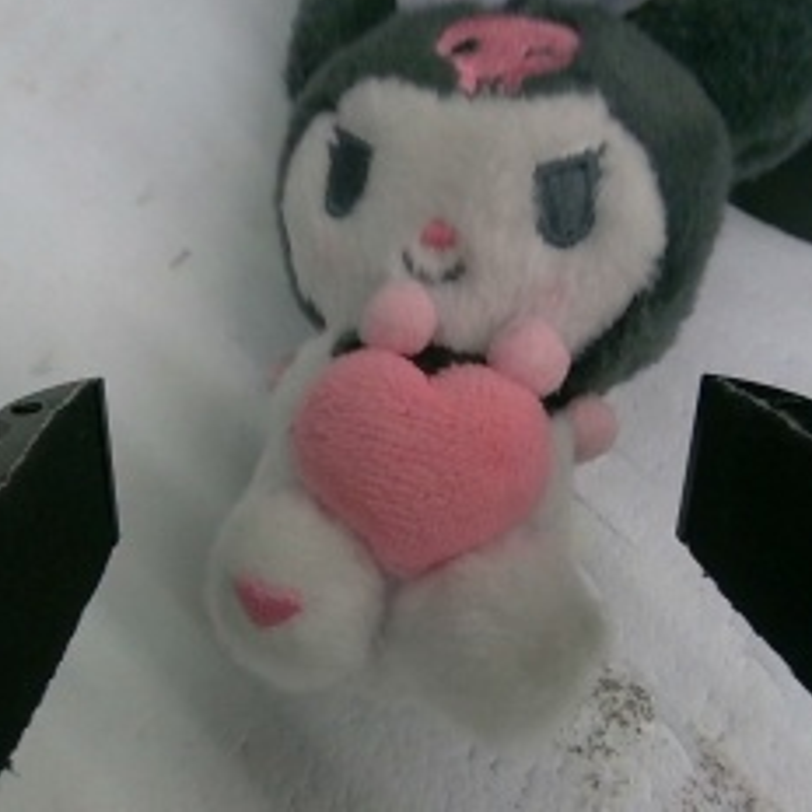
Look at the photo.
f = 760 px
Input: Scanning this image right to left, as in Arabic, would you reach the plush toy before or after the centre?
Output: before
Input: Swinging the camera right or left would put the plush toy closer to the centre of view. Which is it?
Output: right
